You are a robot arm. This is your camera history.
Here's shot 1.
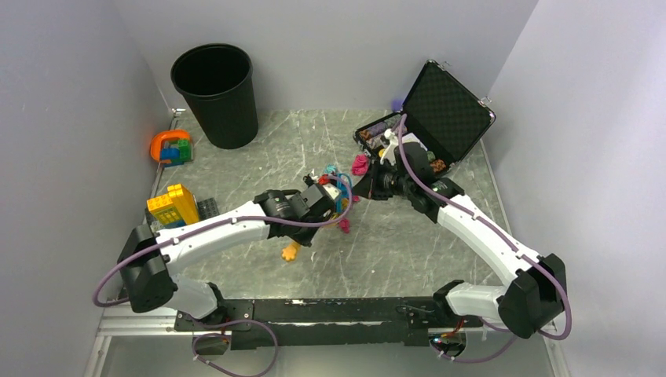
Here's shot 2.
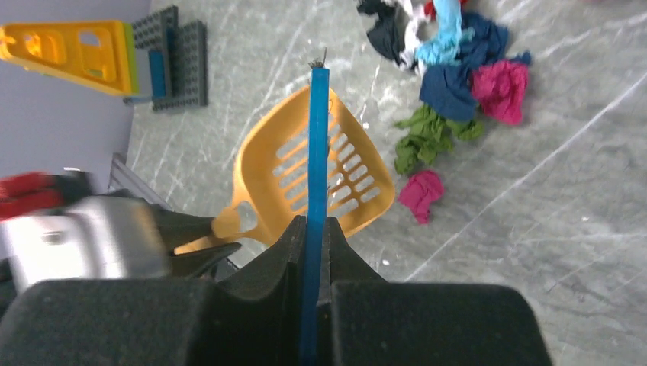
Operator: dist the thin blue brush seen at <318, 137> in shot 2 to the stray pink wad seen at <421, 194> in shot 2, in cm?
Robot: approx 17.8 cm
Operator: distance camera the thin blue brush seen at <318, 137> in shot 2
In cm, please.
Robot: That's 14.5 cm.
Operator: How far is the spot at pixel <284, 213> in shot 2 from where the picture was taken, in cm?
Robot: It's 27.4 cm away.
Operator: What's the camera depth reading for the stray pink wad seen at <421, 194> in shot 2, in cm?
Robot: Estimated at 29.6 cm.
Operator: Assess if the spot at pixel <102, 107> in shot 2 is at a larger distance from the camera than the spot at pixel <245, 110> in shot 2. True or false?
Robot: true
